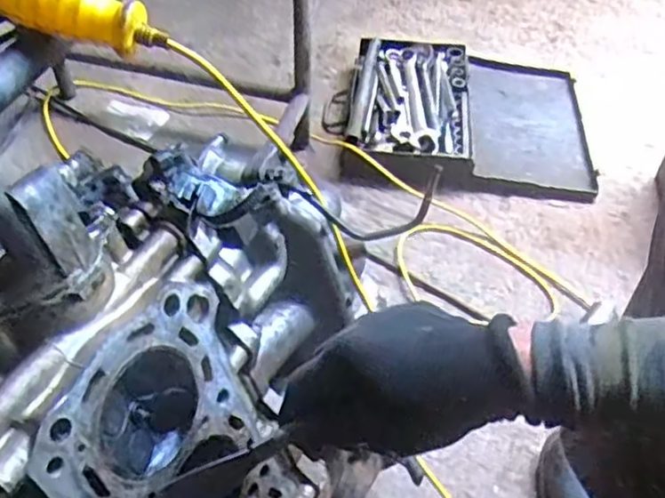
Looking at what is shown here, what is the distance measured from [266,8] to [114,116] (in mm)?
517

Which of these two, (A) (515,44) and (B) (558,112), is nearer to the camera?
(B) (558,112)

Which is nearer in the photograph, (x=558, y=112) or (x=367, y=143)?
(x=367, y=143)

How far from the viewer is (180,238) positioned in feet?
1.393

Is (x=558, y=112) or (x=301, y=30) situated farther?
(x=558, y=112)

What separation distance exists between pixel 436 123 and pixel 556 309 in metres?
0.362

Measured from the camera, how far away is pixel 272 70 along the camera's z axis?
53.10 inches

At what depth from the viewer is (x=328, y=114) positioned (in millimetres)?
1246

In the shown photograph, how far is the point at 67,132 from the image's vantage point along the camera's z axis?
1.167 metres

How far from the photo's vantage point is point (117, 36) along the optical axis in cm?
44.1

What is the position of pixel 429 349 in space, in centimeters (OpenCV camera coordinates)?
(5.5, 5.6, 38.8)

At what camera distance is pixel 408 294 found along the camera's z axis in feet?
3.096

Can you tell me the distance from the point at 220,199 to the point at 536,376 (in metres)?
0.217

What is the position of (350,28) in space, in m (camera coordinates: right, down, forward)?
(0.039, -0.472, 1.467)

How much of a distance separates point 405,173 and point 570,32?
67.7cm

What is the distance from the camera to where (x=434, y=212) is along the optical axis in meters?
1.032

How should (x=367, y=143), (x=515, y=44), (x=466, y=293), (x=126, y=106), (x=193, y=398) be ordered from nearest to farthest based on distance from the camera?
1. (x=193, y=398)
2. (x=466, y=293)
3. (x=367, y=143)
4. (x=126, y=106)
5. (x=515, y=44)

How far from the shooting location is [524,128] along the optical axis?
3.910 ft

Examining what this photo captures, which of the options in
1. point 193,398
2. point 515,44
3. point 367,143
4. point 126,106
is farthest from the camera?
point 515,44

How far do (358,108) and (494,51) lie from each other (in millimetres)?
429

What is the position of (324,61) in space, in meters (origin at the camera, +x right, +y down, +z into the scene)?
(-0.015, -0.370, 1.358)

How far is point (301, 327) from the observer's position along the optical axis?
1.825 feet

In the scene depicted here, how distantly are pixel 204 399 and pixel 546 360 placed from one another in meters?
0.214
